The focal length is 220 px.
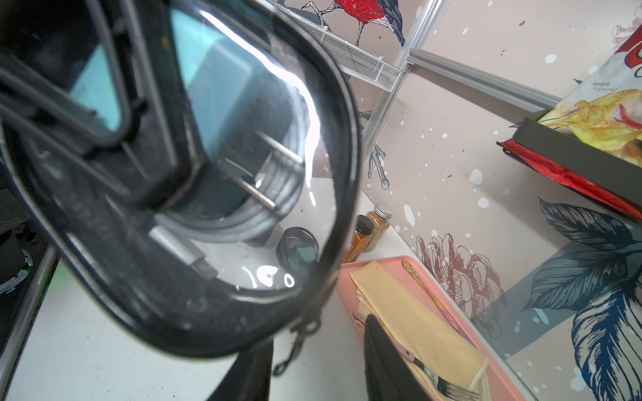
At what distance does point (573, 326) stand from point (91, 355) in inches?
29.64

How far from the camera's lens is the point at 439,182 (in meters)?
0.628

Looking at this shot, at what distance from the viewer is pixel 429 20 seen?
62.5 centimetres

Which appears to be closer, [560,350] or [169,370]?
[169,370]

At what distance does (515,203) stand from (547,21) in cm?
34.4

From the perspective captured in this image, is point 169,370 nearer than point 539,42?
Yes

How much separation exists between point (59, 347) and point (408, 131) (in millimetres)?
809

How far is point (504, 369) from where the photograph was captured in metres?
0.450

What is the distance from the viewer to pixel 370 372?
0.083 metres

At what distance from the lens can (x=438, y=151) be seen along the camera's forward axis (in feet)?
2.070

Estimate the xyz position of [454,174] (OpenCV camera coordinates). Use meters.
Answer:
(0.360, -0.059, 0.594)

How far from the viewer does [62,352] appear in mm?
247

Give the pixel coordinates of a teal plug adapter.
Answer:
(222, 87)

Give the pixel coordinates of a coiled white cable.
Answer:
(250, 219)

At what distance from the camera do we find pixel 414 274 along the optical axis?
555 millimetres

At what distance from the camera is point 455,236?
23.25 inches

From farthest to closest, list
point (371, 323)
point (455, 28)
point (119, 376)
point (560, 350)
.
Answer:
point (455, 28), point (560, 350), point (119, 376), point (371, 323)

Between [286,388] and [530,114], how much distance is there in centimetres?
52.8

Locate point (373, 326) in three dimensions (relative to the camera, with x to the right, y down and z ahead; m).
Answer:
(0.021, 0.045, 0.085)
